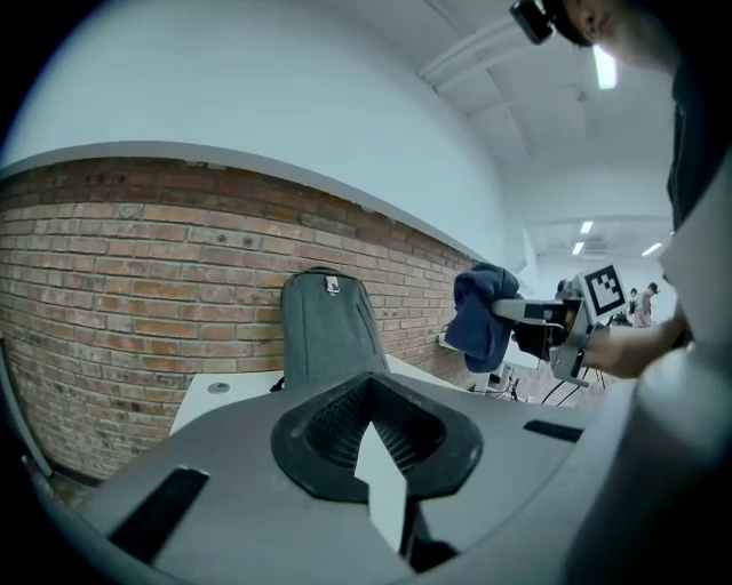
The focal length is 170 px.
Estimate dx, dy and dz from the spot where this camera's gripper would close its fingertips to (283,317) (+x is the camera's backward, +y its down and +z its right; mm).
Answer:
(-315, 18, -235)

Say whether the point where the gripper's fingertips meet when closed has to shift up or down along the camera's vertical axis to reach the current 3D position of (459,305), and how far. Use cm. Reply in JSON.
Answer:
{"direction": "up", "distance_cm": 2.7}

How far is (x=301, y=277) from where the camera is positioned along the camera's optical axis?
1.723 ft

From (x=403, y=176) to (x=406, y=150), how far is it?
16.6 centimetres

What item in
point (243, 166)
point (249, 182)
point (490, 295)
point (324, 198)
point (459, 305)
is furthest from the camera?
point (324, 198)

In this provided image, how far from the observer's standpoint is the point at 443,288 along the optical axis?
3.685 ft

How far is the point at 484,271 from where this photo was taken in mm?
236

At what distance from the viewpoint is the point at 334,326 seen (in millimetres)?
451

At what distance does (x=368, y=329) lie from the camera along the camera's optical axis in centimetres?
49.3

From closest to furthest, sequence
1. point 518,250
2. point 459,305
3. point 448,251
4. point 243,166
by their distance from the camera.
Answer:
1. point 459,305
2. point 243,166
3. point 448,251
4. point 518,250

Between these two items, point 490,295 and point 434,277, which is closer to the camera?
point 490,295

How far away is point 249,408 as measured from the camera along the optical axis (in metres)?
0.06

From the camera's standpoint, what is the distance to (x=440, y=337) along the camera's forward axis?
1.07 metres

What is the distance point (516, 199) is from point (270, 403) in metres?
2.87

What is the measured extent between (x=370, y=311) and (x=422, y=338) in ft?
1.98

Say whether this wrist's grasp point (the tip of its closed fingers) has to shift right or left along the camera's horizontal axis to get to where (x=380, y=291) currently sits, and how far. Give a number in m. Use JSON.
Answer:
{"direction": "right", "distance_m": 0.045}

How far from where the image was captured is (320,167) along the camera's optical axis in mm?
460

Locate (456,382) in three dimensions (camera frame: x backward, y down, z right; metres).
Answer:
(-1.387, 0.858, 0.816)

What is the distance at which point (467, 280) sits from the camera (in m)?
0.25

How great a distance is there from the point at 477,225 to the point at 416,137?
76.9cm

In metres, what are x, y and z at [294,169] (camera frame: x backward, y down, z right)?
(-0.439, -0.369, -0.227)

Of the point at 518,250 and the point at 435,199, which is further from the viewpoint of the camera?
the point at 518,250

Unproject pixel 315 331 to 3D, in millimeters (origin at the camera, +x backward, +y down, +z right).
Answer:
(-408, 104, -133)

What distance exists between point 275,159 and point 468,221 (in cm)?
113.7

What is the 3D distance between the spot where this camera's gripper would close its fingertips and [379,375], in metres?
0.01

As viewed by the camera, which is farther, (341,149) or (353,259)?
(353,259)

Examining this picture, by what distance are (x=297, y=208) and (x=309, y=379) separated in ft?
1.83
